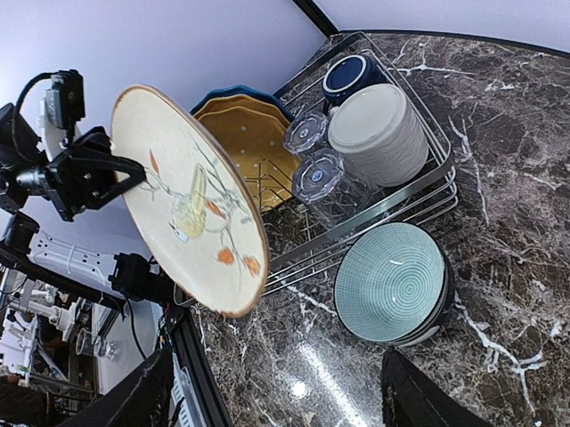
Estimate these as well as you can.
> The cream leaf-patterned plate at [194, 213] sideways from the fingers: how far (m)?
Estimate: 0.066 metres to the left.
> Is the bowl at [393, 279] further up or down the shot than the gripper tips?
The bowl at [393, 279] is further up in the shot.
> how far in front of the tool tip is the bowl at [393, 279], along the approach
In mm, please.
Around 173 millimetres forward.
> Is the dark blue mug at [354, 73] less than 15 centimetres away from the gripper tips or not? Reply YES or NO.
NO
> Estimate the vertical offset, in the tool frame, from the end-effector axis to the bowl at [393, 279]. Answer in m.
The gripper's vertical error to the bowl at [393, 279], expressed in its own frame, is 0.099 metres down.
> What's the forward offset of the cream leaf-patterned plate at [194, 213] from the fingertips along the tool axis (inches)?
The cream leaf-patterned plate at [194, 213] is 6.0 inches ahead.
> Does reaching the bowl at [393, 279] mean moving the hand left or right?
For the bowl at [393, 279], it's right.
